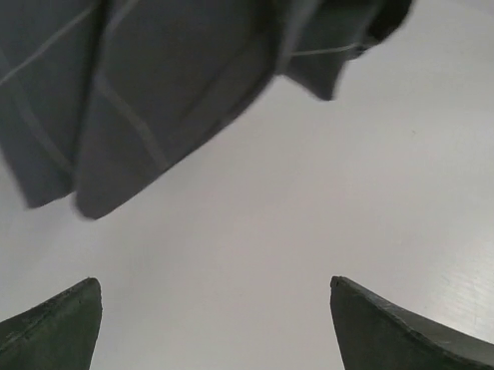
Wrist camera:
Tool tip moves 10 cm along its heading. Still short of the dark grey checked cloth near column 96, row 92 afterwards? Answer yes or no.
No
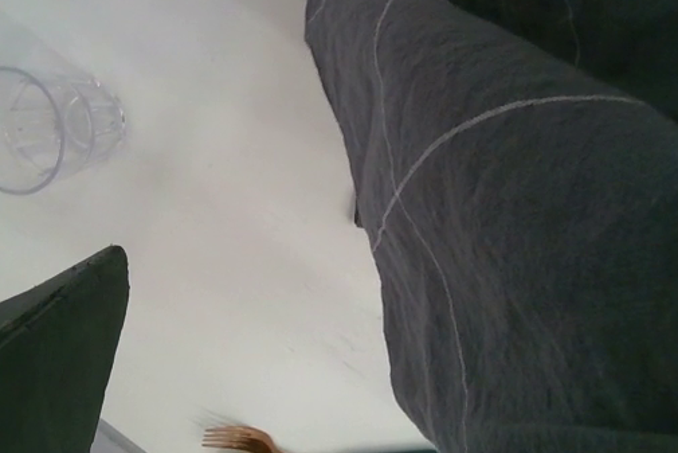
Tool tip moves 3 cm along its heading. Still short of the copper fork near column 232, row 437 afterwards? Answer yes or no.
Yes
